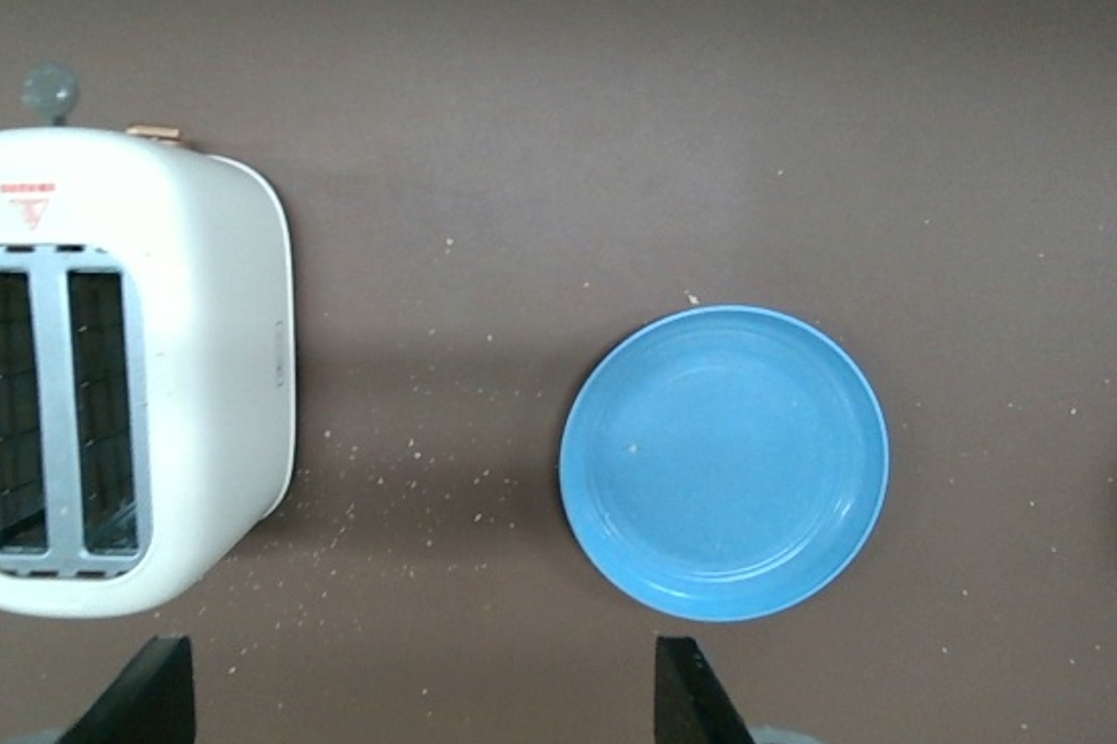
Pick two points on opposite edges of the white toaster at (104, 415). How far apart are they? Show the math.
Actual size ≈ 21.4 cm
Edges: (94, 130), (112, 613)
Size in the image = sqrt((112 - 94)^2 + (613 - 130)^2) = 483 px
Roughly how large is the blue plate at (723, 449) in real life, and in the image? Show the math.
Actual size ≈ 19.8 cm
Edges: (561, 462), (887, 462)
Size in the image = 887 - 561 = 326 px
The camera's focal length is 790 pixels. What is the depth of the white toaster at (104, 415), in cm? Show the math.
Distance from the camera = focal length * actual size / size in the image = 790 * 21.4 / 483 = 35.0 cm
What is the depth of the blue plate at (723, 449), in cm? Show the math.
Distance from the camera = focal length * actual size / size in the image = 790 * 19.8 / 326 = 48.0 cm
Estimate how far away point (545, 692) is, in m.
0.527
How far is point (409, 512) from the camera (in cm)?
51.3
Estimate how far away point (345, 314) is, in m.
0.497
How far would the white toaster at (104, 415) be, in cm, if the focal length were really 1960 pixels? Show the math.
Distance from the camera = focal length * actual size / size in the image = 1960 * 21.4 / 483 = 86.8 cm
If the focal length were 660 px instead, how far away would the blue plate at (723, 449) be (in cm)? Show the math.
Distance from the camera = focal length * actual size / size in the image = 660 * 19.8 / 326 = 40.1 cm
